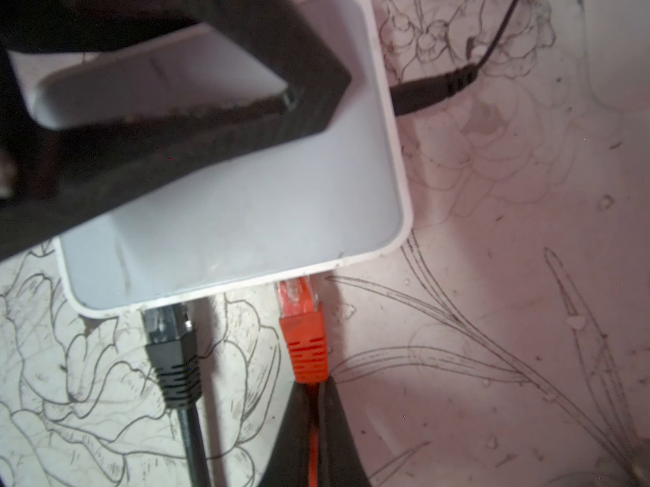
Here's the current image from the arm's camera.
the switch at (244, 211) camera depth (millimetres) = 77
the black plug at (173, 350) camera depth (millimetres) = 89
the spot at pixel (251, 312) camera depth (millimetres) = 98
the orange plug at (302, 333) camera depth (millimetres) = 84
